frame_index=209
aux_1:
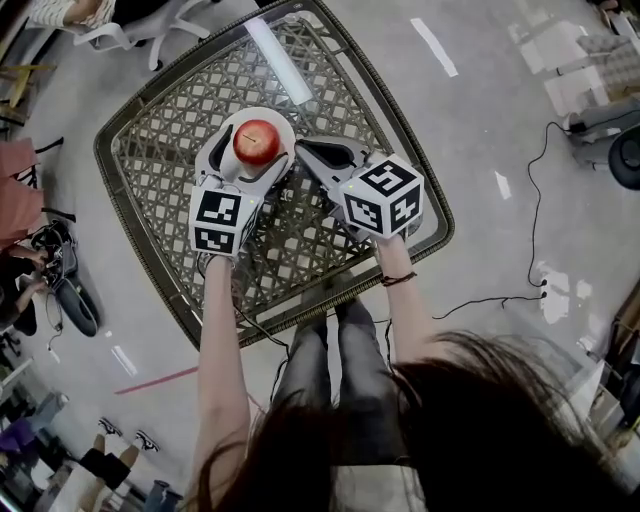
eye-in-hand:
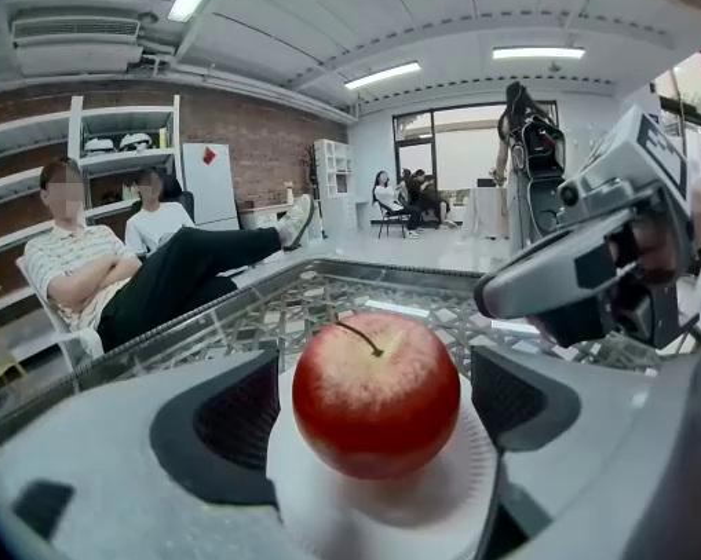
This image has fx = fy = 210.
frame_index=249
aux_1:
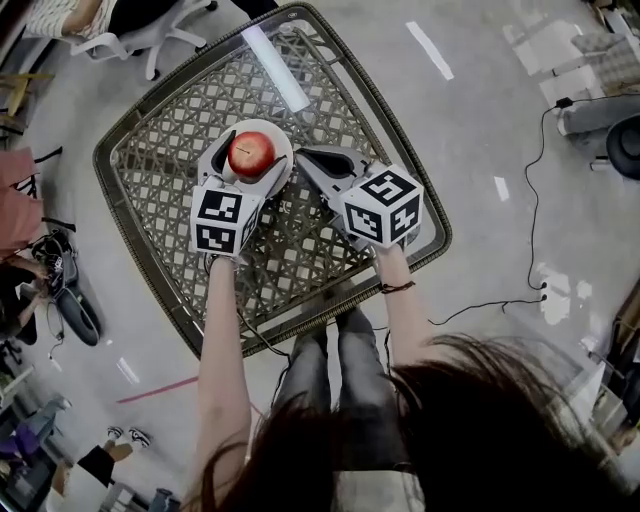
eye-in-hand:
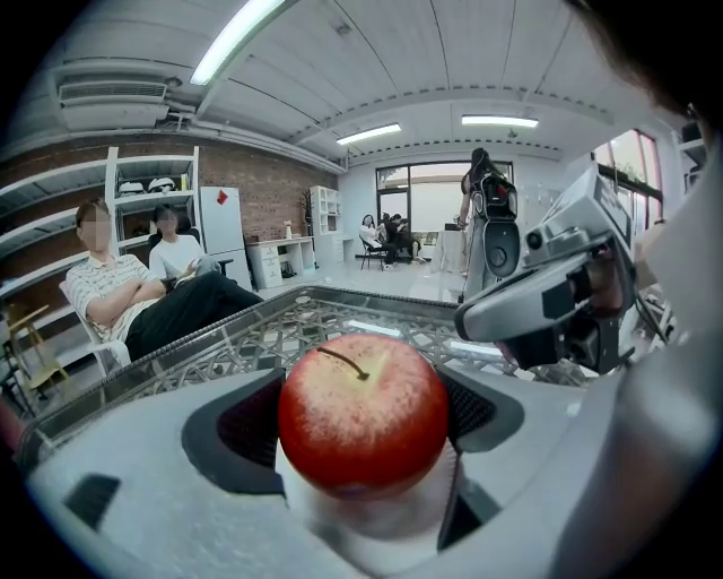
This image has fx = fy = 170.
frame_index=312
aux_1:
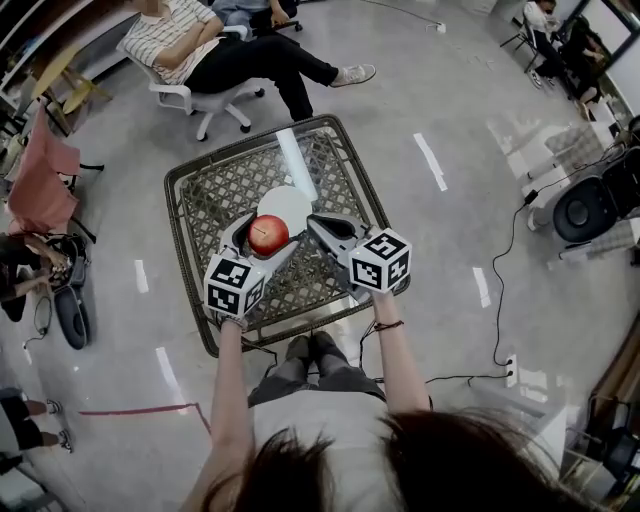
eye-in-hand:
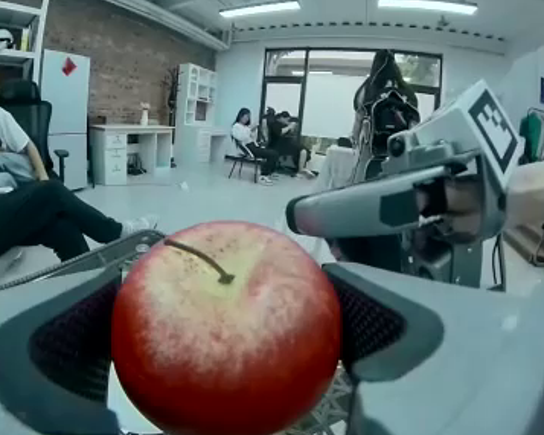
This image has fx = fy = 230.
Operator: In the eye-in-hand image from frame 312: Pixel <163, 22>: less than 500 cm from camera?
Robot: Yes
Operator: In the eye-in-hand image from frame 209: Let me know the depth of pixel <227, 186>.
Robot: 201 cm
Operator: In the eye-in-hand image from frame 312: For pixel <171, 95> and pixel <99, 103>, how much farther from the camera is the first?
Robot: 115 cm
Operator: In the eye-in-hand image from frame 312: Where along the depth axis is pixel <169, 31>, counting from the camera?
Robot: 279 cm
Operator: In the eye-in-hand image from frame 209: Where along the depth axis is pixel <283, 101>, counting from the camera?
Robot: 262 cm
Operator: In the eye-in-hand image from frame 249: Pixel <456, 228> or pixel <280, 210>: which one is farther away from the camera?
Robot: Pixel <280, 210>
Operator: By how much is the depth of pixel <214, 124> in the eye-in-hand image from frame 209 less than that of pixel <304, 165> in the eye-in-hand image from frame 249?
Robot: 127 cm
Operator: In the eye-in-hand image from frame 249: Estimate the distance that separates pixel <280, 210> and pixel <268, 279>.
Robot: 151 cm
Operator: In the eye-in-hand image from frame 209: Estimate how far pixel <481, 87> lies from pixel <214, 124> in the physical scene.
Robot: 451 cm
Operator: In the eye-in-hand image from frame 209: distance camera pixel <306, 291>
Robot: 33 cm
